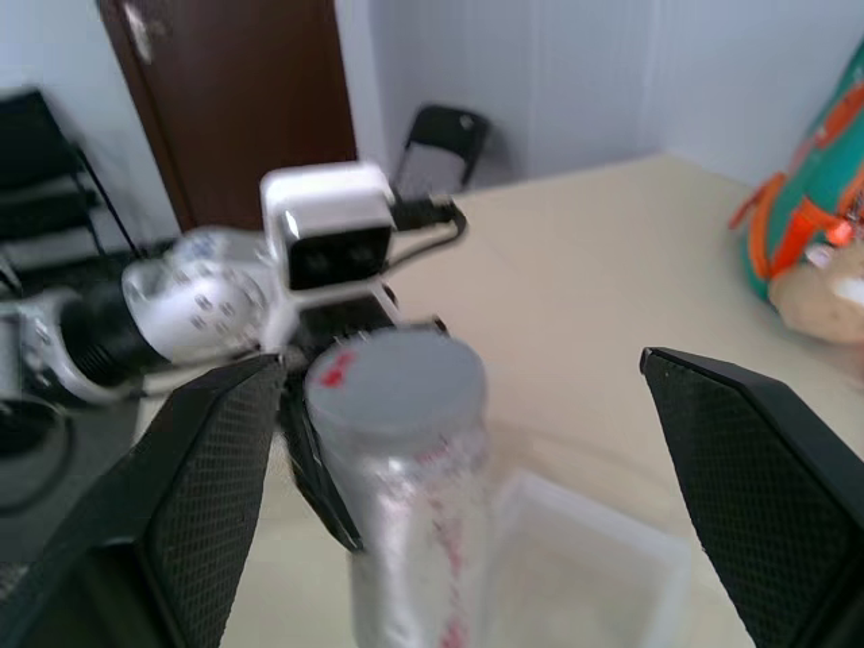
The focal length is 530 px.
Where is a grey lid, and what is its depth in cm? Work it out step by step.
Location: (394, 388)
Edges: (310, 410), (482, 367)
Span in the image = √((482 − 310)² + (410 − 367)²) = 177 px
Actual span ≈ 5.3 cm
Distance from the camera = focal length × actual span / span in the image = 530 × 5.3 / 177 = 15.9 cm
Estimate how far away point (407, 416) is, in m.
0.145
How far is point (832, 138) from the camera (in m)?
0.457
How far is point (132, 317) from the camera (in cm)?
28.1
